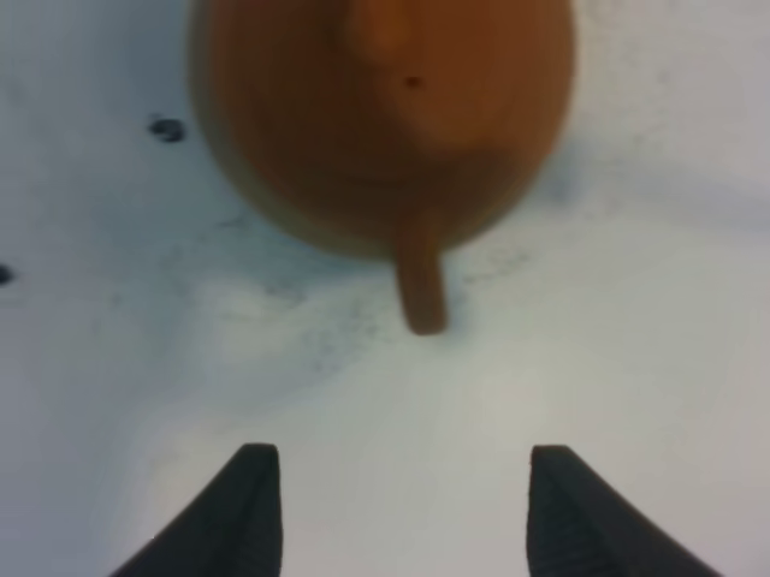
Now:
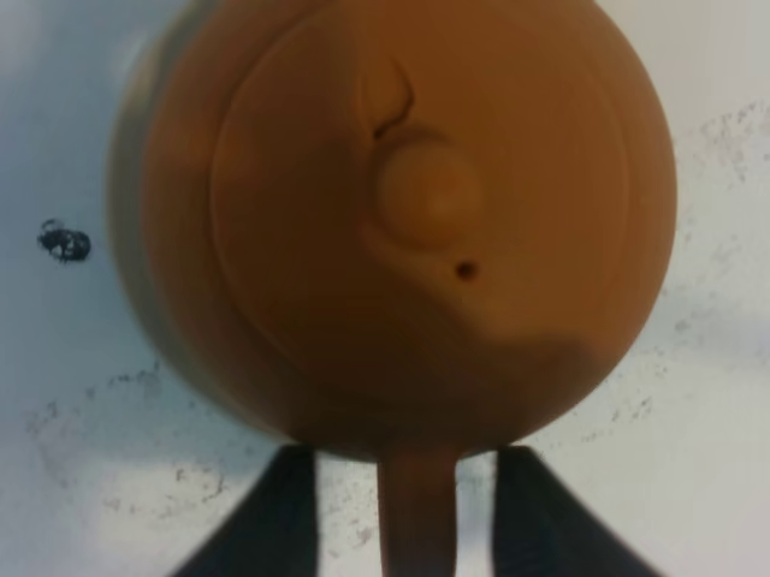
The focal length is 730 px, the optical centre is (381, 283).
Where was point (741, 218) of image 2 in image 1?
[665, 79]
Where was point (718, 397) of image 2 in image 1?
[659, 223]
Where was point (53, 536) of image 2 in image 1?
[184, 369]
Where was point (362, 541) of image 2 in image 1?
[396, 355]
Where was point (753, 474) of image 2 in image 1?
[694, 279]
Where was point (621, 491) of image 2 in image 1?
[587, 302]
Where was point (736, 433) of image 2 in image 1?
[677, 249]
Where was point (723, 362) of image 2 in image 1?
[661, 195]
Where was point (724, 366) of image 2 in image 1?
[662, 198]
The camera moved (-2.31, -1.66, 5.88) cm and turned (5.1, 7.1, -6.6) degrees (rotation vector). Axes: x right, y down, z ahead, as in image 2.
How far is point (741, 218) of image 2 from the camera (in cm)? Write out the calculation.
In image 1: (665, 79)
Lens distortion: small
With the camera's turn undone = (665, 79) rotated by (-5.1, -7.1, 6.6) degrees = (578, 181)
Shift in x = 578 - 741 = -163 px
Pixels from centre = 578 - 381 = 197 px
Depth = (focal length × move right - pixels from centre × move ahead) / shift = (730 × (-2.31) - 197 × 5.88) / (-163) = (-1686.3 - 1158.36) / (-163) = -2844.66 / (-163) = 17.5 cm
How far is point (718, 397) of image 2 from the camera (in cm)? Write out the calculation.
In image 1: (659, 223)
Lens distortion: small
With the camera's turn undone = (659, 223) rotated by (-5.1, -7.1, 6.6) degrees = (561, 315)
Shift in x = 561 - 718 = -157 px
Pixels from centre = 561 - 381 = 180 px
Depth = (focal length × move right - pixels from centre × move ahead) / shift = (730 × (-2.31) - 180 × 5.88) / (-157) = (-1686.3 - 1058.4) / (-157) = -2744.7 / (-157) = 17.5 cm
